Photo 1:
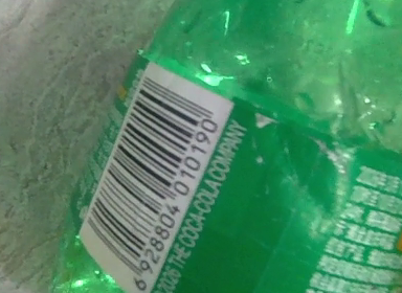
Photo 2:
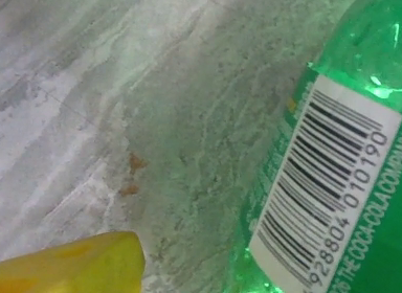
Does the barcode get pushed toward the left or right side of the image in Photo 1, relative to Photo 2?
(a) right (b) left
b
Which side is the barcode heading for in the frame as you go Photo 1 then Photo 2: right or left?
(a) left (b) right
b
